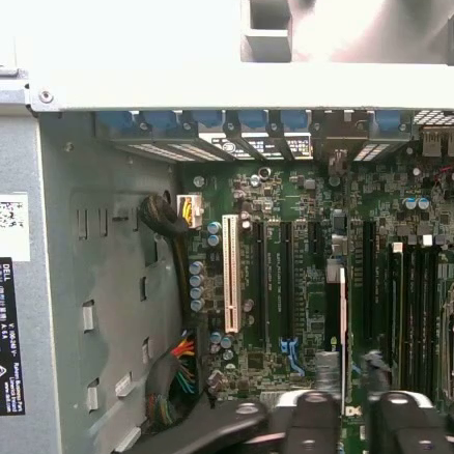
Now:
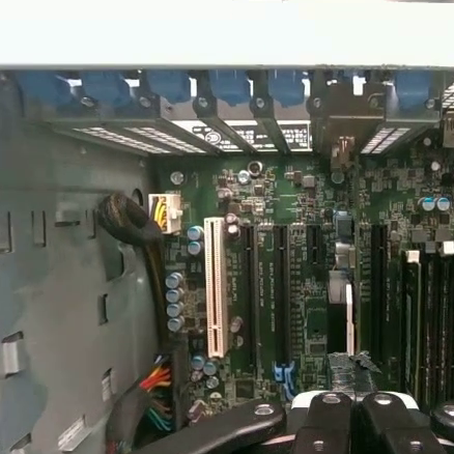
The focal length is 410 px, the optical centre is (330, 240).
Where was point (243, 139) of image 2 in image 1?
[254, 149]
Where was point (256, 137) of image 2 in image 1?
[265, 147]
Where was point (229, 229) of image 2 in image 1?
[243, 224]
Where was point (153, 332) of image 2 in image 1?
[179, 311]
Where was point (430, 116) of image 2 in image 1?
[404, 136]
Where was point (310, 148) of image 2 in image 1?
[311, 156]
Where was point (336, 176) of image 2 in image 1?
[333, 180]
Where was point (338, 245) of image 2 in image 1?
[334, 236]
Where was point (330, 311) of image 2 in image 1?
[328, 294]
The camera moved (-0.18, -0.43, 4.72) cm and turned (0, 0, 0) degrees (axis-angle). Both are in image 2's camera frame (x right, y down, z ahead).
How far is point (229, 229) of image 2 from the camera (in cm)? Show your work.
Same point in image 1: (243, 224)
Lens distortion: small
Without the rotation = (243, 224) rotated by (0, 0, 0) degrees = (243, 224)
Parallax in x = 243 - 229 = 14 px
Pixels from centre = 243 - 330 = -87 px
Depth = (focal length * move right - pixels from centre * move ahead) / parallax = (410 * (-0.18) - (-87) * 4.72) / 14 = (-73.8 - (-410.64)) / 14 = 336.84 / 14 = 24.1 cm
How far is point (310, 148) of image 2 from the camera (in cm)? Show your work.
Same point in image 1: (311, 156)
Lens distortion: small
Without the rotation = (311, 156) rotated by (0, 0, 0) degrees = (311, 156)
Parallax in y = 156 - 148 = 8 px, too small to triangulate
Estimated depth ~ 24.5 cm
